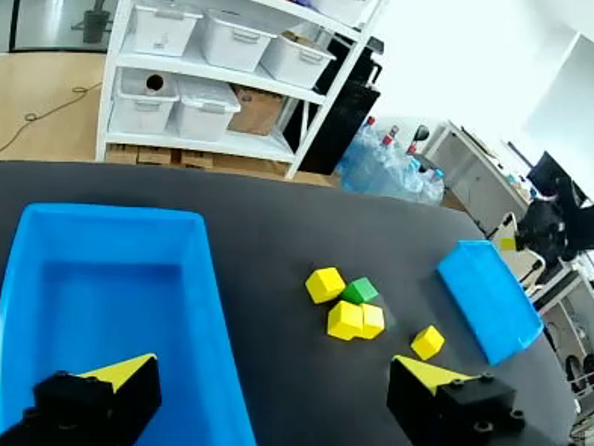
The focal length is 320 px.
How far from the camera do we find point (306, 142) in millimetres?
1807

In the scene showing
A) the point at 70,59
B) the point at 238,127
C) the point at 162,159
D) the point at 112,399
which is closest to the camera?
the point at 112,399

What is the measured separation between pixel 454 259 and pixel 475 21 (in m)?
2.65

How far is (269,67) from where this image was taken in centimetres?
146.1

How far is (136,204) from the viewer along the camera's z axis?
35.2 centimetres

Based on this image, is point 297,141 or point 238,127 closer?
point 238,127

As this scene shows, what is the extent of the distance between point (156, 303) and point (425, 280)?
43.5 cm

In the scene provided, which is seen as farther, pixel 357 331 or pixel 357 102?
pixel 357 102

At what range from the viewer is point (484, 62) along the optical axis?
2324 millimetres

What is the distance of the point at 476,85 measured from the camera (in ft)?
8.17

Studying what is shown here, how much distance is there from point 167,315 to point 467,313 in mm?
483

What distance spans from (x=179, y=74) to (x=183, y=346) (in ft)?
4.97

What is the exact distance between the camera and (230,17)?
4.190 ft

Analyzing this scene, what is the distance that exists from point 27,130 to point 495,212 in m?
3.71

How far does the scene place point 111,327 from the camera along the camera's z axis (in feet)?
0.77

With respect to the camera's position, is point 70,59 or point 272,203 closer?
point 272,203

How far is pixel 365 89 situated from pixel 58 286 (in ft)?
5.94

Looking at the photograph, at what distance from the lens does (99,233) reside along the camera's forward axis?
25.0cm

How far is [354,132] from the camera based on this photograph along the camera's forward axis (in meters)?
1.94

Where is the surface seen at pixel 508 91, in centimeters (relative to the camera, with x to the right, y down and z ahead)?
(226.2, -142.4, 262.9)

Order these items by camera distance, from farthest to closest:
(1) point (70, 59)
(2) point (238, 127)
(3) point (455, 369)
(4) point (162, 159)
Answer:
(1) point (70, 59), (2) point (238, 127), (4) point (162, 159), (3) point (455, 369)

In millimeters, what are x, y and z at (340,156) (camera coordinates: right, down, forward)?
(291, -440, 2064)

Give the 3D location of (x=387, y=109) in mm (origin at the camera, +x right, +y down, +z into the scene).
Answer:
(751, -934, 2432)
